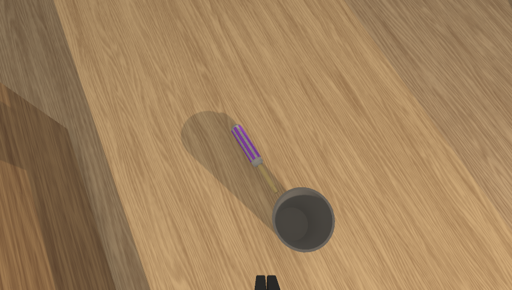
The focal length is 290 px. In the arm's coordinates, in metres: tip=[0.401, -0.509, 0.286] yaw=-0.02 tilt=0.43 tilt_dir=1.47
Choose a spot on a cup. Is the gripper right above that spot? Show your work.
Cup: pixel (303, 219)
Spot straight below the gripper: (246, 259)
Gap right in the image ~ 0.080 m
Gap up in the image ~ 0.054 m
Image right, in the arm's axes = (cos(yaw), sin(yaw)) = (cos(-0.02), sin(-0.02)) = (1.000, -0.020)
Image up, in the arm's axes = (-sin(yaw), cos(yaw)) = (0.020, 1.000)
Move = gap right * image right + gap up * image up = 0.080 * (1.000, -0.020) + 0.054 * (0.020, 1.000) = (0.081, 0.052) m
Target = tip + move = (0.401, -0.509) + (0.081, 0.052) = (0.482, -0.457) m
Length of the move = sqrt(0.081**2 + 0.052**2) = 0.096 m
Lined up (within 0.02 m)? 0.096 >= 0.02, so no
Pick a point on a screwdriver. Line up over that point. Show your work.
Screwdriver: pixel (251, 153)
Spot straight below the gripper: (246, 259)
Gap right in the image ~ 0.004 m
Gap up in the image ~ 0.147 m
Image right, in the arm's axes = (cos(yaw), sin(yaw)) = (cos(-0.02), sin(-0.02)) = (1.000, -0.020)
Image up, in the arm's axes = (-sin(yaw), cos(yaw)) = (0.020, 1.000)
Move = gap right * image right + gap up * image up = 0.004 * (1.000, -0.020) + 0.147 * (0.020, 1.000) = (0.007, 0.147) m
Target = tip + move = (0.401, -0.509) + (0.007, 0.147) = (0.408, -0.362) m
Length of the move = sqrt(0.007**2 + 0.147**2) = 0.147 m
Lined up before the move (within 0.02 m)? 0.147 >= 0.02, so no
